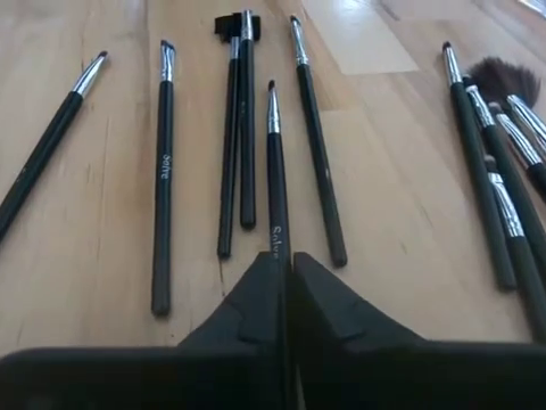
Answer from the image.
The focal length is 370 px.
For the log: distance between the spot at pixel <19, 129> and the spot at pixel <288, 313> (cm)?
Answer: 14.9 cm
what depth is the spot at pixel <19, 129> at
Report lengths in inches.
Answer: 6.3 in
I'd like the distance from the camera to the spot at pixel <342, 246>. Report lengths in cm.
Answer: 13.4 cm
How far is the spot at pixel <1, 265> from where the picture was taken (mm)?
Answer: 120 mm
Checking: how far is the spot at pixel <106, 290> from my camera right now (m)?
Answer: 0.119 m
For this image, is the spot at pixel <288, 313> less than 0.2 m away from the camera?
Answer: Yes
